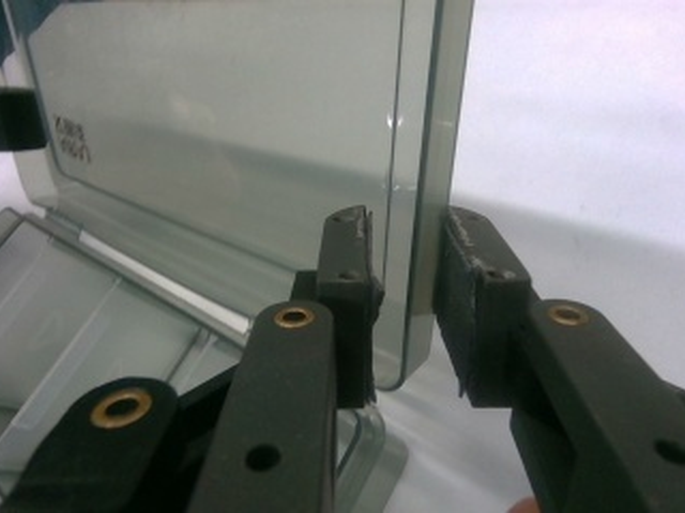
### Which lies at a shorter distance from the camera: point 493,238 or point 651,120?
point 493,238

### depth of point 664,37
0.164 m

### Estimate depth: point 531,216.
0.151 m

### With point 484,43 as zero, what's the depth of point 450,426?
-0.070 m

